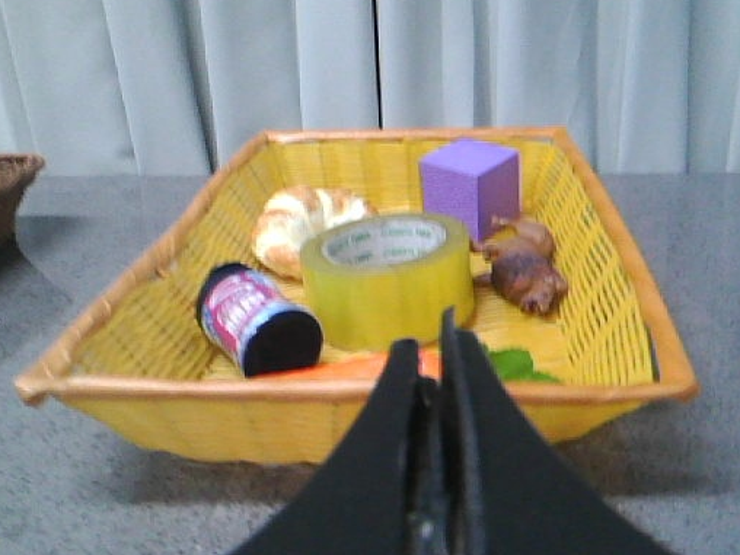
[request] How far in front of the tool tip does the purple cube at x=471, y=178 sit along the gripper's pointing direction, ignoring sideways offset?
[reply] 420 mm
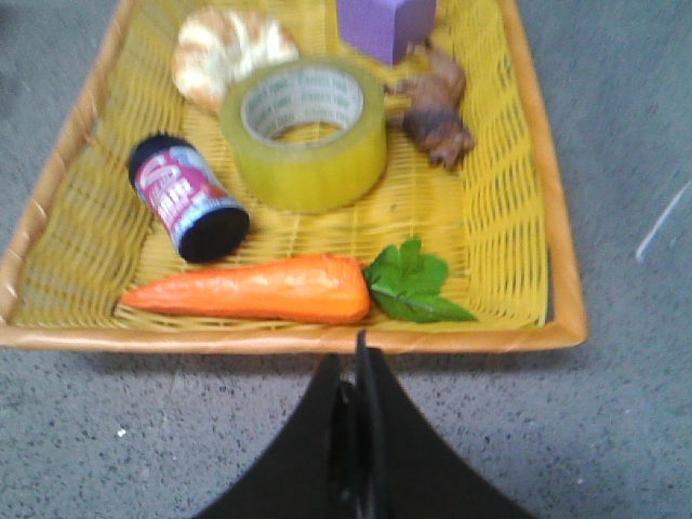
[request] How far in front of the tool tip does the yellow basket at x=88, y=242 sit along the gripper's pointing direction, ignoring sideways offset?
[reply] 194 mm
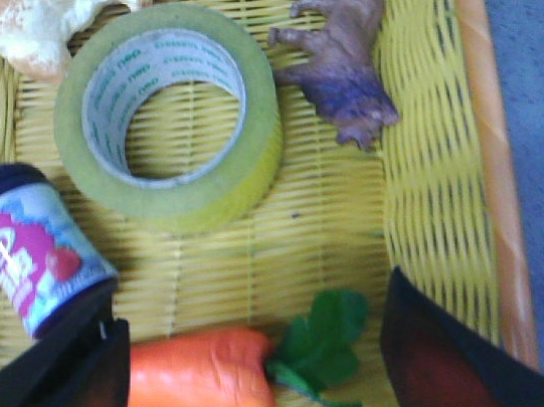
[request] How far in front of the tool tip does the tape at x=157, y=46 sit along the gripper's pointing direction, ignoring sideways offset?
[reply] 175 mm
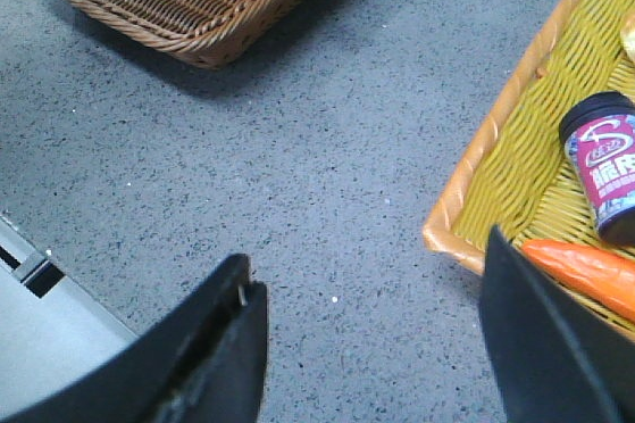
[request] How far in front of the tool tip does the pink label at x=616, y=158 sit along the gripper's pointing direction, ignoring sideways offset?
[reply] 189 mm
